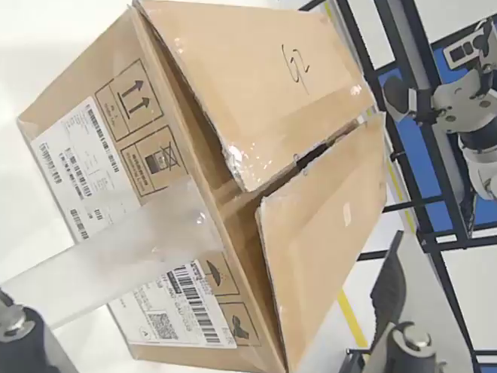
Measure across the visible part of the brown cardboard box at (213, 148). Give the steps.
True span ~ 23.6 cm
Edge pixels: (140, 1), (310, 341)
Apparent span = sqrt((310 - 140)**2 + (341 - 1)**2) = 380 px
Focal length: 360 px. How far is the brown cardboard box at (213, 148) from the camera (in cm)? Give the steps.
Distance from the camera = focal length * true span / apparent span = 360 * 23.6 / 380 = 22.4 cm
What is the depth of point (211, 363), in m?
0.27
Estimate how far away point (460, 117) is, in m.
0.43
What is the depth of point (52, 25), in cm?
32.5
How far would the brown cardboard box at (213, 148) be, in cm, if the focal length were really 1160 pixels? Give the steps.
Distance from the camera = focal length * true span / apparent span = 1160 * 23.6 / 380 = 72.0 cm
